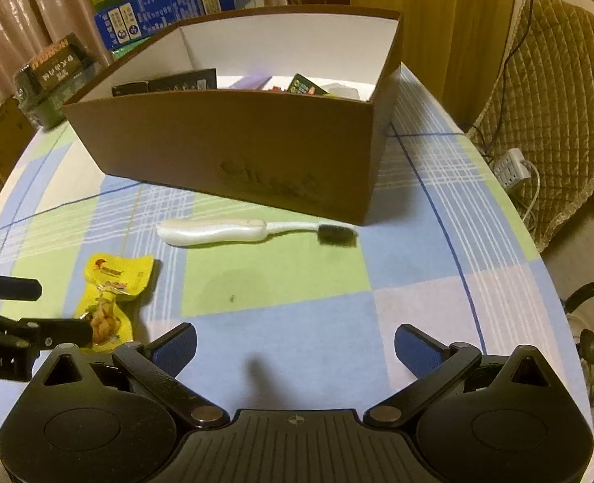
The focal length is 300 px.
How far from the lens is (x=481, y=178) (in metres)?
0.264

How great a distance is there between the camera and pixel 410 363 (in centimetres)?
11.4

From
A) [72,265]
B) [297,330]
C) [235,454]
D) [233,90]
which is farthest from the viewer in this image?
[72,265]

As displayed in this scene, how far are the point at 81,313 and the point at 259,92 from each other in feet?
0.738

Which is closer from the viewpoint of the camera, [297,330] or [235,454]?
[235,454]

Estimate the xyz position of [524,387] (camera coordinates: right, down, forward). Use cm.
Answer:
(5.7, 3.6, 5.4)

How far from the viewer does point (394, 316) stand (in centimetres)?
20.1

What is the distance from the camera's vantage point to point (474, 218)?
0.238 meters

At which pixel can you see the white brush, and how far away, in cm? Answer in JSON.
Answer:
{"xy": [232, 232], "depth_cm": 24.5}

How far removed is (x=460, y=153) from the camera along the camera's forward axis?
11.31 inches

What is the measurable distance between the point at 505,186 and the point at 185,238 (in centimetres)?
66.0

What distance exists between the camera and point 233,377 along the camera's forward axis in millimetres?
189

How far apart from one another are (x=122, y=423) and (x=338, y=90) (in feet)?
0.962

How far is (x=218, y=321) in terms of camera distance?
0.214m

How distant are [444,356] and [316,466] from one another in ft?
0.222

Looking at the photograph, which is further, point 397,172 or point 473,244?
point 397,172

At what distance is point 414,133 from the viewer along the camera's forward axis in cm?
31.0

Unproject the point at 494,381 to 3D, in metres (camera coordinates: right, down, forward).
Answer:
(0.050, 0.035, 0.059)
